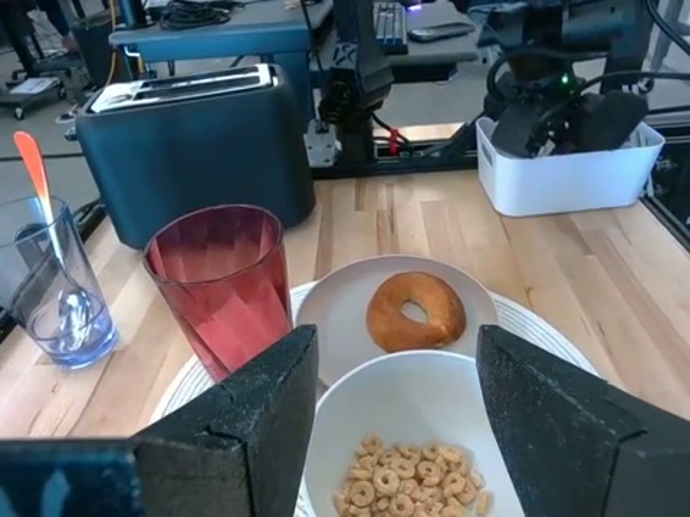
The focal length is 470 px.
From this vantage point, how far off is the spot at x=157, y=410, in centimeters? 39.2
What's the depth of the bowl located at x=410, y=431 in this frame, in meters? 0.324
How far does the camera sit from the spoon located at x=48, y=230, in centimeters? 37.7
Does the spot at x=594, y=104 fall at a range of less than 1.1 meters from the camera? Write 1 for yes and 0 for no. 1
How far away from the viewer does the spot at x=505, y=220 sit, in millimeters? 569
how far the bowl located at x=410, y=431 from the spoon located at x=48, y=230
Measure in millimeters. 323
